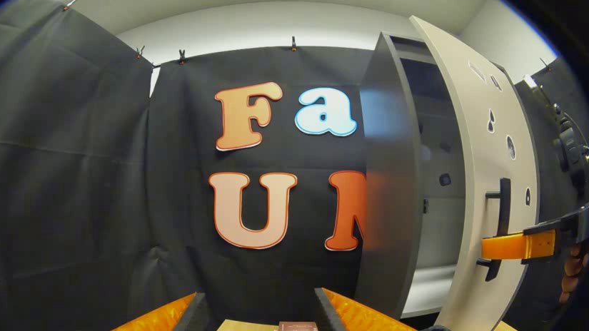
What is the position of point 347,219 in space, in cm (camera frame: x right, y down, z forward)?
(18.7, 20.5, 75.6)

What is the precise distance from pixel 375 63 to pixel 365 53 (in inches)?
23.12

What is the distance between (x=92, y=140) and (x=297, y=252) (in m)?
0.85

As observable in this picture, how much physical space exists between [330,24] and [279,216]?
1349 millimetres

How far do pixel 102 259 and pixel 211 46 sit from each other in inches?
52.85

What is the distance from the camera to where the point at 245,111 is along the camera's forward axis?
884 millimetres

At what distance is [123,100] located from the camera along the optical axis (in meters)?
0.69

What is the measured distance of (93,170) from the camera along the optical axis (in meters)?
0.53

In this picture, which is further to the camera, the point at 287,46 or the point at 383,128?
the point at 287,46

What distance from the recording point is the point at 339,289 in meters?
0.72

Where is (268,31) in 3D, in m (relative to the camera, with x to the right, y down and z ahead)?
(-0.112, -0.942, 1.170)

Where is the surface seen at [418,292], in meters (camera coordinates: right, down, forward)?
(0.299, 0.308, 0.388)

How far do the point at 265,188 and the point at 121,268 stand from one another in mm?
634

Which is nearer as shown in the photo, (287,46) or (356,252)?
(356,252)

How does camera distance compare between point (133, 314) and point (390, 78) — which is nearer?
point (390, 78)

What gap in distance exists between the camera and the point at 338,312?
0.10 m

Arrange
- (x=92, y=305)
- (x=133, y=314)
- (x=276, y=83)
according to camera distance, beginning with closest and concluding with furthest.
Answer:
(x=92, y=305) < (x=133, y=314) < (x=276, y=83)

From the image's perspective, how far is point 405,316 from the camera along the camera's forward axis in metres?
0.30

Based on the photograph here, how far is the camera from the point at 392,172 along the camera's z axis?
460mm

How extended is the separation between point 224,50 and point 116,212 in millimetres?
1059

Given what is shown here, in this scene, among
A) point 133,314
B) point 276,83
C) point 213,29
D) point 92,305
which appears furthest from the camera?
point 213,29

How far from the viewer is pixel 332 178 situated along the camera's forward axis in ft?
2.58

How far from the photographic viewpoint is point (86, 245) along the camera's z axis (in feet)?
1.44
